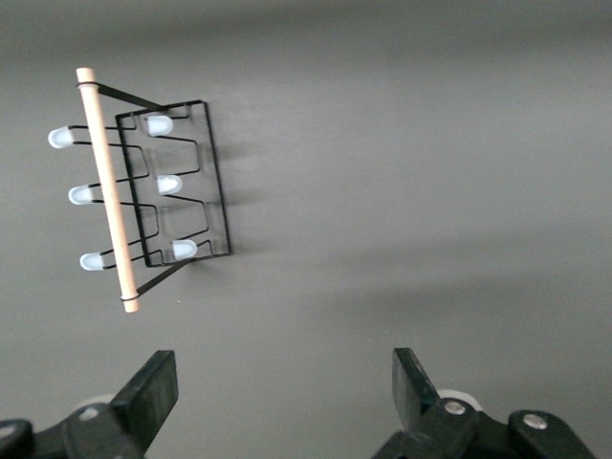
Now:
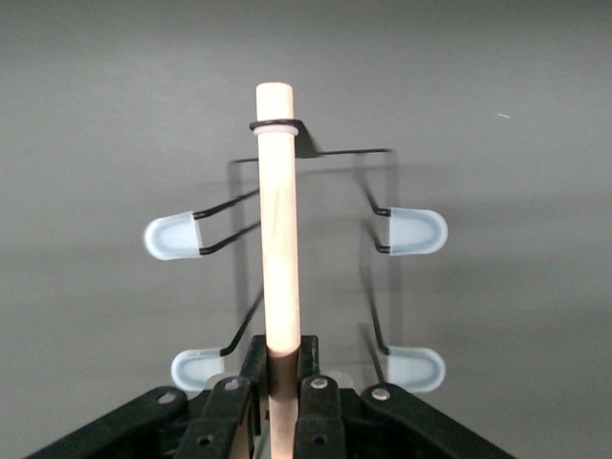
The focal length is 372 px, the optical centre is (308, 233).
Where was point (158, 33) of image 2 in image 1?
[390, 55]
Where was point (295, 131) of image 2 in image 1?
moved
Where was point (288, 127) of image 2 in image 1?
moved
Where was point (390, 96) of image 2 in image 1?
[571, 95]
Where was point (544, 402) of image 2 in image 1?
out of view
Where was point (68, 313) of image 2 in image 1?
[297, 284]
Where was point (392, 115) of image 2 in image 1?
[572, 109]
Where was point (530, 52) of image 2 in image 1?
out of view
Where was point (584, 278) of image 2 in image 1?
out of view
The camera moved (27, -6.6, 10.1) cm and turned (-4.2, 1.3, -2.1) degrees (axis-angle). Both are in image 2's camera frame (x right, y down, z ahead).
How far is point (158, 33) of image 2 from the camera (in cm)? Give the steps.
Match in image 1: (390, 55)
Lens distortion: small
Corrected for the turn = (390, 55) rotated by (4.2, -1.3, 2.1) degrees = (391, 24)
Shift in x = 391 - 158 = 233 px
Pixels from centre = 391 - 308 = 83 px
Depth = (focal length · move right - pixels from centre · move ahead) / shift = (372 · 27 - 83 · 10.1) / 233 = (10044 - 838.3) / 233 = 9205.7 / 233 = 39.5 cm
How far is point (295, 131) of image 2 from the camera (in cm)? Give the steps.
Match in image 1: it moved, so can't triangulate
Depth by eye ≈ 13.8 cm
